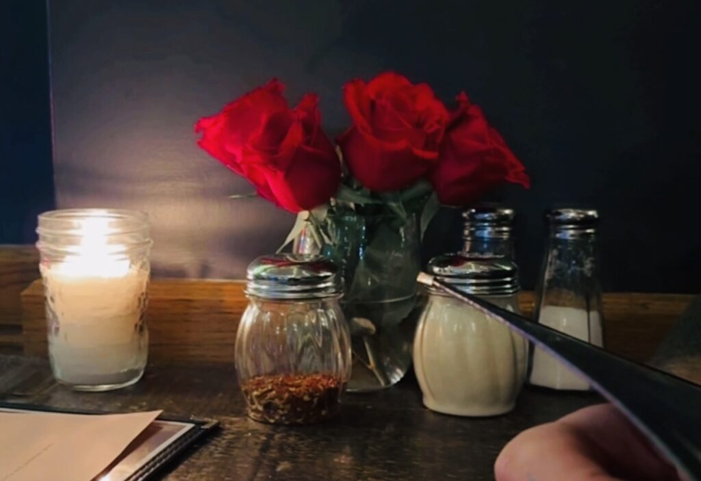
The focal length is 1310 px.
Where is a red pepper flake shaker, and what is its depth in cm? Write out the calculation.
Position in the image: (293, 341)
Endpoints: (291, 423), (293, 254)
Apparent size = √((293 - 291)² + (423 - 254)²) = 169 px
Real size ≈ 11.8 cm
Distance = focal length × real size / apparent size = 1310 × 11.8 / 169 = 91.5 cm
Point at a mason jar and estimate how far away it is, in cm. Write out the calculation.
Position in the image: (95, 295)
Endpoints: (91, 209), (99, 389)
Apparent size = √((99 - 91)² + (389 - 209)²) = 180 px
Real size ≈ 13.5 cm
Distance = focal length × real size / apparent size = 1310 × 13.5 / 180 = 98.2 cm
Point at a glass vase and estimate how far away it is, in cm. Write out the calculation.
Position in the image: (374, 289)
Endpoints: (361, 215), (389, 386)
Apparent size = √((389 - 361)² + (386 - 215)²) = 173 px
Real size ≈ 12.7 cm
Distance = focal length × real size / apparent size = 1310 × 12.7 / 173 = 96.2 cm
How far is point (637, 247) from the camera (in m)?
1.055
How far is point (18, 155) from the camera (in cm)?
116.7
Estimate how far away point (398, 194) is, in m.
0.955
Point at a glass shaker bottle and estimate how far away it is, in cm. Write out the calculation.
Position in the image: (568, 293)
Endpoints: (558, 388), (576, 209)
Apparent size = √((576 - 558)² + (388 - 209)²) = 180 px
Real size ≈ 13.5 cm
Distance = focal length × real size / apparent size = 1310 × 13.5 / 180 = 98.2 cm
